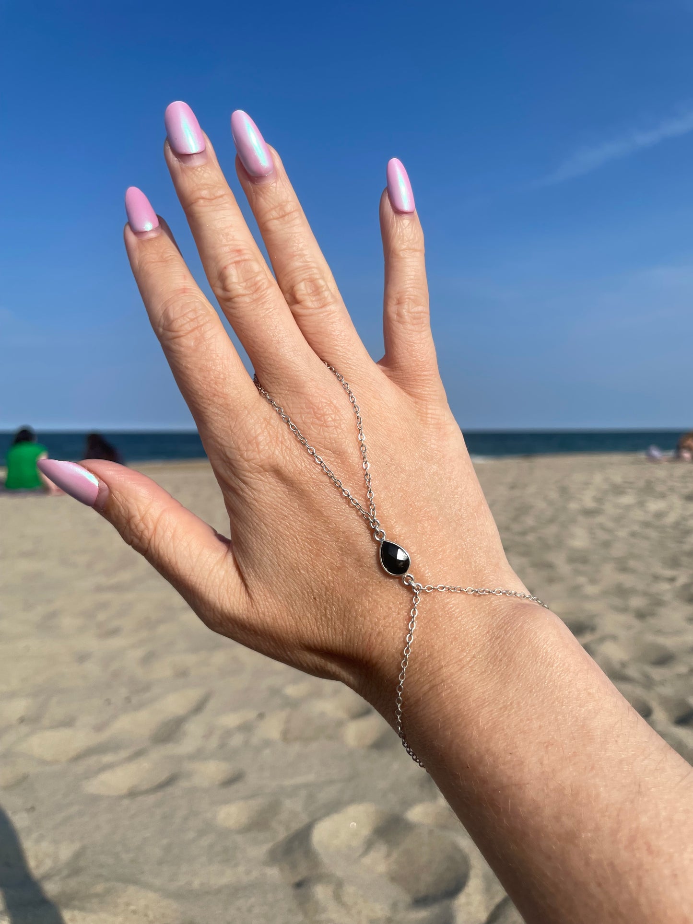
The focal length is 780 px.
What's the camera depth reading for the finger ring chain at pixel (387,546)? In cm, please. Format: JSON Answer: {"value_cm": 22.4}
